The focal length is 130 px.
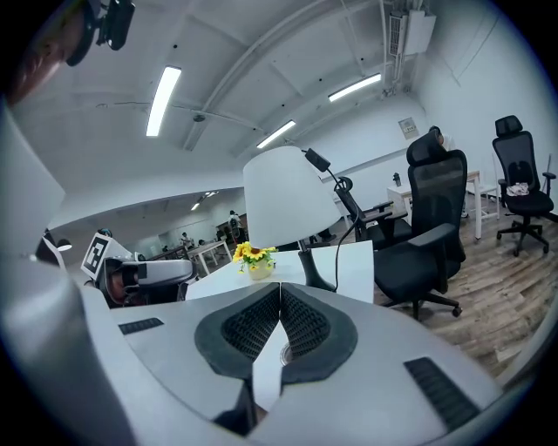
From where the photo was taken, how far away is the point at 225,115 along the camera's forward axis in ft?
7.845

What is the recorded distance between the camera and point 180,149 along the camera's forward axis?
2759mm

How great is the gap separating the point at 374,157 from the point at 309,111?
7.161 feet

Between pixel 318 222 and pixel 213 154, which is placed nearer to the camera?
pixel 318 222

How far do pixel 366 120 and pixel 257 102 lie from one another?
290.1 cm

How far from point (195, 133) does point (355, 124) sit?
13.861 ft

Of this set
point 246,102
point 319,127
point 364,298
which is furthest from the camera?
point 319,127

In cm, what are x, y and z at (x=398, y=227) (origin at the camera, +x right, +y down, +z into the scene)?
(113.3, 8.1, 102.3)

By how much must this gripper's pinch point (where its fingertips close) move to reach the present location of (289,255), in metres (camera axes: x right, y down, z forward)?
(0.054, 0.142, 0.586)

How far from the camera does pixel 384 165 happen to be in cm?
292.2

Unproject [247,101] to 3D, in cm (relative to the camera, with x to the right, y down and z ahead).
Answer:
(-72.6, -259.6, 228.8)

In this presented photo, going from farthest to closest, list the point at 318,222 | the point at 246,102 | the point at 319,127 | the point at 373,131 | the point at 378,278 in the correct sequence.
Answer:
the point at 319,127 → the point at 373,131 → the point at 246,102 → the point at 378,278 → the point at 318,222

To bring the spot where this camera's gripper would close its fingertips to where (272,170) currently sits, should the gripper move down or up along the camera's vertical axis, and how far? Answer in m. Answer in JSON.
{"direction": "up", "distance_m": 0.143}

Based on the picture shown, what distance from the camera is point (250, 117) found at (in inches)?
111.89

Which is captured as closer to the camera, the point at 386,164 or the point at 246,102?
the point at 246,102

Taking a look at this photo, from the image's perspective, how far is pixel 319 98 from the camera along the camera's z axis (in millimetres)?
2454

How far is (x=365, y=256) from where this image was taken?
1.355 ft

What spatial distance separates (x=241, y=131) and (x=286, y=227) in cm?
415.3

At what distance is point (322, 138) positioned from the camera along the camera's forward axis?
3.639 metres

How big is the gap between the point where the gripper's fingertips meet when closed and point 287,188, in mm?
162

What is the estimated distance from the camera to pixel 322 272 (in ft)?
1.422

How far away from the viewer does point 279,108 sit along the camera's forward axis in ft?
9.303

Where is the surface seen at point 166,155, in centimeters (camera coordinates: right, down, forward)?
(-281.6, -159.3, 249.8)

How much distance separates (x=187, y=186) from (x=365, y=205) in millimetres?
5029

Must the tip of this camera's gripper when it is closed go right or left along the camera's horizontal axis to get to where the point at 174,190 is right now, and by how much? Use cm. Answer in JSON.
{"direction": "left", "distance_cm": 254.0}

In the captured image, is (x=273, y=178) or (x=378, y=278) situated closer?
(x=273, y=178)

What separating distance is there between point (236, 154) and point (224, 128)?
1.265 m
